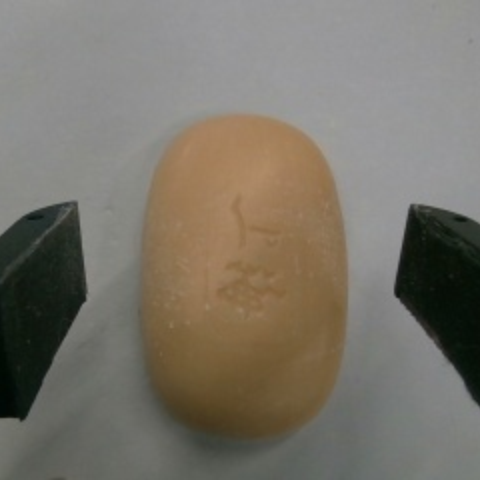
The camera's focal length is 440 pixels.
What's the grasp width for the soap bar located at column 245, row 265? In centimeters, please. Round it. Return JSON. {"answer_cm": 6}
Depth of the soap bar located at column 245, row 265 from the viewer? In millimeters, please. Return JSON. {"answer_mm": 114}
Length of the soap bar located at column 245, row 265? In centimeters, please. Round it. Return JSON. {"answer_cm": 9}
